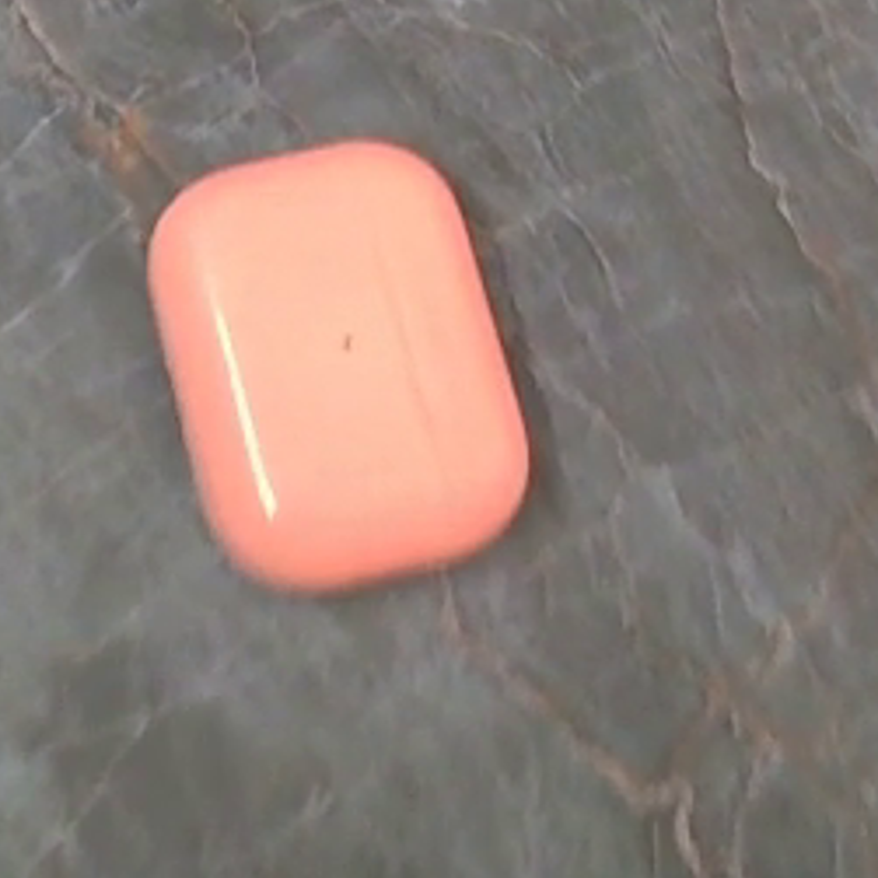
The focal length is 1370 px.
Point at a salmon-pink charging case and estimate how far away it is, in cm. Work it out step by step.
Position in the image: (320, 295)
Opposite edges: (285, 153), (390, 574)
Size in pixels = √((390 - 285)² + (574 - 153)²) = 434 px
Physical size ≈ 5.9 cm
Distance from the camera = focal length × physical size / size in pixels = 1370 × 5.9 / 434 = 18.6 cm
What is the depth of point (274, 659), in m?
0.189
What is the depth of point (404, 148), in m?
0.209
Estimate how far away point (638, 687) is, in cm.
19.5
